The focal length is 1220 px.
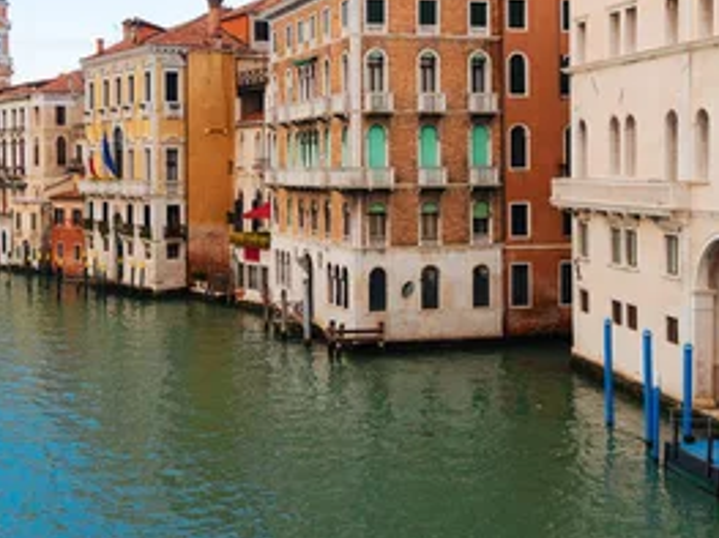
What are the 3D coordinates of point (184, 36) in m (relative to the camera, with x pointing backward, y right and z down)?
(-46.75, -6.84, -9.10)

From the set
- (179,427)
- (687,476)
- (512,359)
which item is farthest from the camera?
(512,359)

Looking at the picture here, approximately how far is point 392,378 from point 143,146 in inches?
857

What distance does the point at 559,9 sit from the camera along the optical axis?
109ft

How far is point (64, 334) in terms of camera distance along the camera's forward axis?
37285 mm

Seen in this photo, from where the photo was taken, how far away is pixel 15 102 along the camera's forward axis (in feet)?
198

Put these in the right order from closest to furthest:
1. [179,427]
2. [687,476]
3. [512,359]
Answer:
[687,476] → [179,427] → [512,359]

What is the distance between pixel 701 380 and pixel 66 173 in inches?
1627

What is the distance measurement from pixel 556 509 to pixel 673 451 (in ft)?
9.62

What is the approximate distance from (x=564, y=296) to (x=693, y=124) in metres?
11.7

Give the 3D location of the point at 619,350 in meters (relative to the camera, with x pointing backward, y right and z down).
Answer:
(-26.99, 5.53, 1.73)

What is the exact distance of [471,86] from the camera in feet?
107

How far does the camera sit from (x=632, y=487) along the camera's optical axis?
19.7 meters

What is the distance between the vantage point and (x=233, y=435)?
76.4ft

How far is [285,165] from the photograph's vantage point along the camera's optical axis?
1496 inches

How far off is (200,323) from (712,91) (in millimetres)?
20983

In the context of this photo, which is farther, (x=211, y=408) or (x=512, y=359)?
(x=512, y=359)

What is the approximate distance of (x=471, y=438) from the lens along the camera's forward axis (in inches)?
903

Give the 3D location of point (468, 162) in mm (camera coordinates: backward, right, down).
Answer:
(-32899, 2908, -2877)

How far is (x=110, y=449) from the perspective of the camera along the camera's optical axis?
22301 mm

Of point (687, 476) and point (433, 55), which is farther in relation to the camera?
point (433, 55)

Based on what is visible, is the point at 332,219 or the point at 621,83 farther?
the point at 332,219

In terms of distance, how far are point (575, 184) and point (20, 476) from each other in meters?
14.1
